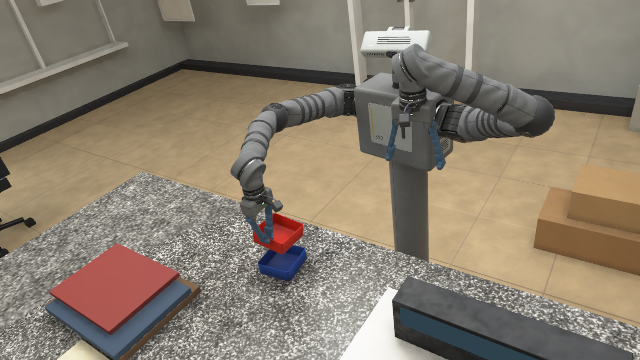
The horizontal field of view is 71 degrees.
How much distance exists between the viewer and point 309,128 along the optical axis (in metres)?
4.40

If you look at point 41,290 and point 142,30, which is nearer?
point 41,290

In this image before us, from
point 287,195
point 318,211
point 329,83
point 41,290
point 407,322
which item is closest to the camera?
point 407,322

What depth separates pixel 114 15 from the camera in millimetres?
5865

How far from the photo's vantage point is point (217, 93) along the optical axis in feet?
18.42

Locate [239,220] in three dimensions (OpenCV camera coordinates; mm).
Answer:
(-312, 157, 1740)

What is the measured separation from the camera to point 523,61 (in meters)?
4.30

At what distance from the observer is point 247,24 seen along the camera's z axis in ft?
19.72

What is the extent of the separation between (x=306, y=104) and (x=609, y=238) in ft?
5.98

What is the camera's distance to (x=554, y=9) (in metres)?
3.93

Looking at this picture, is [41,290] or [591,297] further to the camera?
[591,297]

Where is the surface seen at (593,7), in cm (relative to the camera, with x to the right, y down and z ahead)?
(229.5, -144.7, 376.3)

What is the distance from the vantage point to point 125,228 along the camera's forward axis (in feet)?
5.92

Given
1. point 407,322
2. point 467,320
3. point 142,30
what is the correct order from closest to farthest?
point 467,320, point 407,322, point 142,30

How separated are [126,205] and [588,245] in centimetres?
235.2

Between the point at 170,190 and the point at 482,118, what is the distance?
1.37 metres

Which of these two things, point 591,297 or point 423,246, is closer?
point 423,246

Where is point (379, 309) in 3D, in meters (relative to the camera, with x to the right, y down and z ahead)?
(0.143, 0.311, 1.078)

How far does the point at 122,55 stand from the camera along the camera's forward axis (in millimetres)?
6066

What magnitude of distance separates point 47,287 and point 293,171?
2344mm

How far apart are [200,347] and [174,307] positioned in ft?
0.55

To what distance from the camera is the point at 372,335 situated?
3.343 ft

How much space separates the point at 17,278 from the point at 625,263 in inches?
110.35
